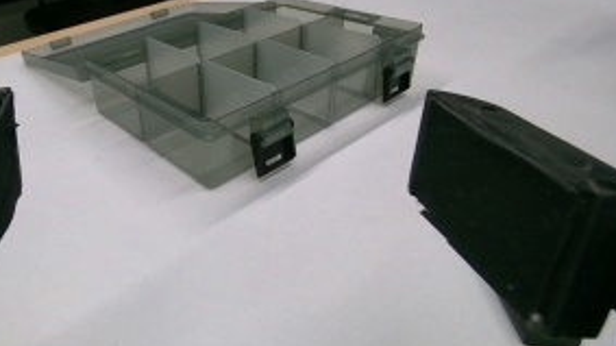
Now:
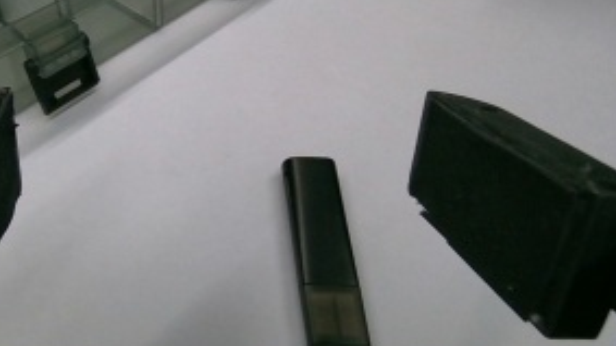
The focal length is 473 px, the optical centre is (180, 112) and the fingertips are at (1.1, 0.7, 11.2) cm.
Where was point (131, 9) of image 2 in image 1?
[305, 111]
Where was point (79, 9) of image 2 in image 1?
[288, 101]
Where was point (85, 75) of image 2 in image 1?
[284, 151]
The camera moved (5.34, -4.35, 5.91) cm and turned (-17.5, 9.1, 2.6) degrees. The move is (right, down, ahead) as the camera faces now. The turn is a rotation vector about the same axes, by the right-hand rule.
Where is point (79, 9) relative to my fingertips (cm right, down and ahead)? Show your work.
Same point in image 1: (288, 101)
Lens distortion: small
With the camera's turn undone = (288, 101) rotated by (17.5, -9.1, -2.6) degrees = (210, -51)
Disparity in x = 210 - 79 = 131 px
Pixels from centre = 210 - 180 = 30 px
Depth = (focal length * move right - pixels from centre * move ahead) / disparity = (473 * 5.34 - 30 * 5.91) / 131 = (2525.82 - 177.3) / 131 = 2348.52 / 131 = 17.9 cm
Right of the camera = (x - centre x) * depth / focal length = (79 - 180) * 17.9 / 473 = -3.8 cm
Down from the camera = (y - centre y) * depth / focal length = (9 - 112) * 17.9 / 473 = -3.9 cm
From the fingertips = (right, down, depth) - fingertips = (-3.8, -3.9, 17.9) - (1.1, 0.7, 11.2) = (-4.9, -4.6, 6.7) cm
Is that point where the fingertips would close? no
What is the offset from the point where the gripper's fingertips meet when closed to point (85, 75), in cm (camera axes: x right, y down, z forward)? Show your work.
Same point in image 1: (284, 151)
Lens distortion: small
With the camera's turn undone = (284, 151) rotated by (17.5, -9.1, -2.6) degrees = (207, 2)
Disparity in x = 207 - 85 = 122 px
Pixels from centre = 207 - 180 = 27 px
Depth = (focal length * move right - pixels from centre * move ahead) / disparity = (473 * 5.34 - 27 * 5.91) / 122 = (2525.82 - 159.57) / 122 = 2366.25 / 122 = 19.4 cm
Right of the camera = (x - centre x) * depth / focal length = (85 - 180) * 19.4 / 473 = -3.9 cm
Down from the camera = (y - centre y) * depth / focal length = (75 - 112) * 19.4 / 473 = -1.5 cm
From the fingertips = (right, down, depth) - fingertips = (-3.9, -1.5, 19.4) - (1.1, 0.7, 11.2) = (-5.0, -2.2, 8.2) cm
Is that point where the fingertips would close? no
